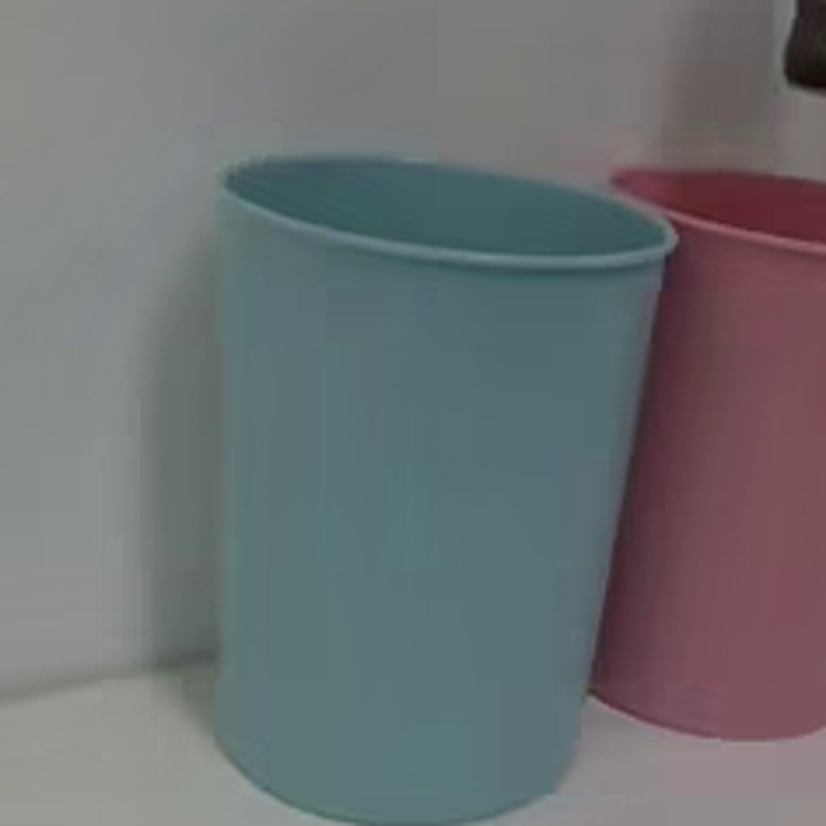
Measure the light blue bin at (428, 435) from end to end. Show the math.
True size ≈ 25.6 cm
Endpoints: (339, 813), (456, 169)
Size in the image = √((456 − 339)² + (813 − 169)²) = 655 px
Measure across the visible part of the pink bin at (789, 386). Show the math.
True size ≈ 25.9 cm
Endpoints: (770, 735), (797, 179)
Size in the image = √((797 − 770)² + (735 − 179)²) = 557 px
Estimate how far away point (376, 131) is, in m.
0.547
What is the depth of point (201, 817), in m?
0.481
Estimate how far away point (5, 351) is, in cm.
49.2
